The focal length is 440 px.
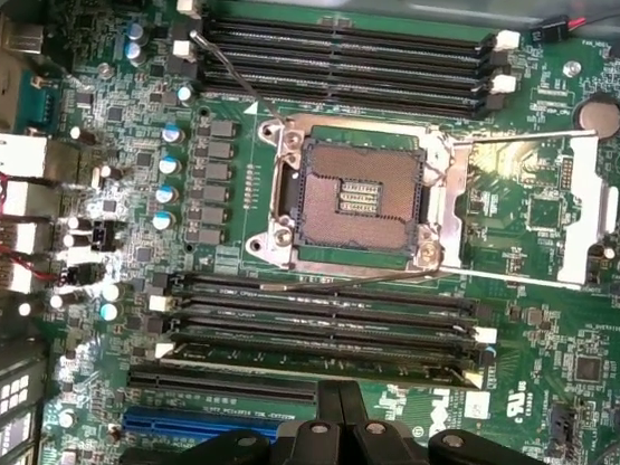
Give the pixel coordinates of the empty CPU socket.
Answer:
(355, 195)

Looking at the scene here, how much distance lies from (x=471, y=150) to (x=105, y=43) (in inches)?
7.43

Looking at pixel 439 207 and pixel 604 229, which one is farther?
pixel 439 207

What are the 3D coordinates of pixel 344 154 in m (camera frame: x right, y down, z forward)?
(0.017, -0.038, 0.214)

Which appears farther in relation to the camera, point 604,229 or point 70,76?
point 70,76

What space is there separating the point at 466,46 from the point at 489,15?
17 millimetres

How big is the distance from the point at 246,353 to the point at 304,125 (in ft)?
0.365

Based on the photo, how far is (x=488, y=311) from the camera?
195 millimetres

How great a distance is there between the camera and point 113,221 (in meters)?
0.213

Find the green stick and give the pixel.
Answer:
[317,361]

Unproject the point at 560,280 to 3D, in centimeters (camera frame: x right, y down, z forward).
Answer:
(9.8, 1.9, 17.2)

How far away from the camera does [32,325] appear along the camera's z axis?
212mm

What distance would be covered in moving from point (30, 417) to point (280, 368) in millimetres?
126

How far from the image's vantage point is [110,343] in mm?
213

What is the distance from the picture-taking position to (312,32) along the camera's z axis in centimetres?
21.3

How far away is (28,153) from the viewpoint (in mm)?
183

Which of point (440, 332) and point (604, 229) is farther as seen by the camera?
point (440, 332)

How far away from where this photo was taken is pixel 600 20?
204mm

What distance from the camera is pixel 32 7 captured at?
20.1 centimetres
